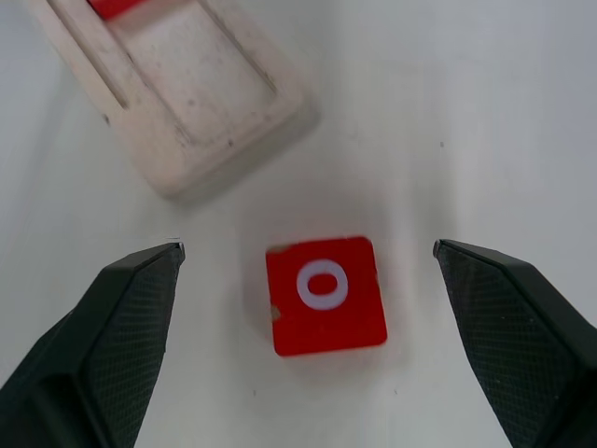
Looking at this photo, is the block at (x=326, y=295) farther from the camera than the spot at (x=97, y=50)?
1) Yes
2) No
2
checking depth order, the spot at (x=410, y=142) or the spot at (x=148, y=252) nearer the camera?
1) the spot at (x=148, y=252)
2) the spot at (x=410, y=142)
1
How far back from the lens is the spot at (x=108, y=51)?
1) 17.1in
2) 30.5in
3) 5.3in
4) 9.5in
3
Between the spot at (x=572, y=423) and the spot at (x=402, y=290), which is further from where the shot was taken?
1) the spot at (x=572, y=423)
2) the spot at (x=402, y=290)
2
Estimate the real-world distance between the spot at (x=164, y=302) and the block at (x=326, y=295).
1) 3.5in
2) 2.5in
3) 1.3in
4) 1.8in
4
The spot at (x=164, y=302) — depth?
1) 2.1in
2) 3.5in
2
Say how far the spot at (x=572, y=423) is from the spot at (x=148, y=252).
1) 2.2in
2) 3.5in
2
